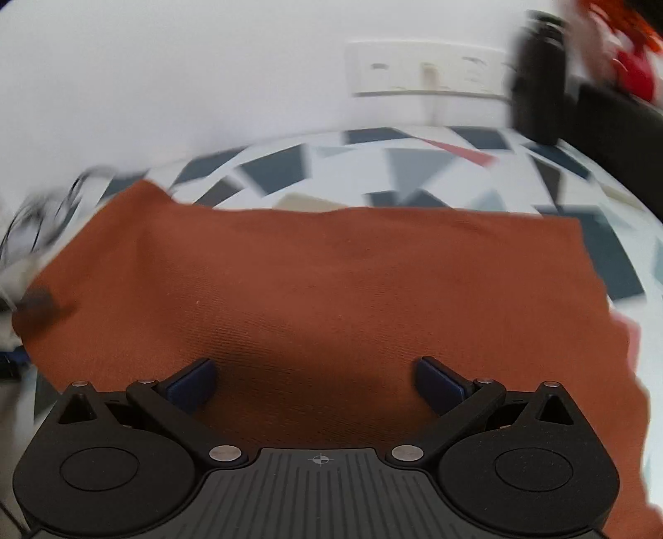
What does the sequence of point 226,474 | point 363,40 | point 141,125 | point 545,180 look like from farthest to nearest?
point 141,125
point 363,40
point 545,180
point 226,474

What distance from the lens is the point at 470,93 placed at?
1.350ft

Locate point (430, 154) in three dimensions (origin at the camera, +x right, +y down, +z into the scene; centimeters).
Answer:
(15.8, -19.0, 38.5)

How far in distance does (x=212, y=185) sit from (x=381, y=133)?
0.28 meters

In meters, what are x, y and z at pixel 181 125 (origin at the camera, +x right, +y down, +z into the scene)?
(-0.236, -0.287, 0.450)

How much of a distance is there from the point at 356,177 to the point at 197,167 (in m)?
0.27

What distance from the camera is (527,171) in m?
0.34

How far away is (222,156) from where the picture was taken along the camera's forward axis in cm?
47.0

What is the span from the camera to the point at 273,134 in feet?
1.57

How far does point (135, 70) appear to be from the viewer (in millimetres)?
362

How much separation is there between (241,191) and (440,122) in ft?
1.21

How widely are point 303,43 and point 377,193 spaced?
0.968 ft

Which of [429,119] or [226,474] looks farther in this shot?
[429,119]

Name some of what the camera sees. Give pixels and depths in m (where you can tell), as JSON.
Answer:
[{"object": "white socket plate", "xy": [431, 71], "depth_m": 0.392}, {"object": "rust-orange cloth", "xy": [332, 282]}, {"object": "patterned tabletop", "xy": [414, 166], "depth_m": 0.358}, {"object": "black bottle", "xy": [539, 75], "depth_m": 0.315}]

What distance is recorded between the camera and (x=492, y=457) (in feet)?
0.17

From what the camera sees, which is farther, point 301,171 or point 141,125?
point 141,125

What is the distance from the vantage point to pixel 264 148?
18.14 inches

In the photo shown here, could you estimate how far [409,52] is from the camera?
0.37 meters
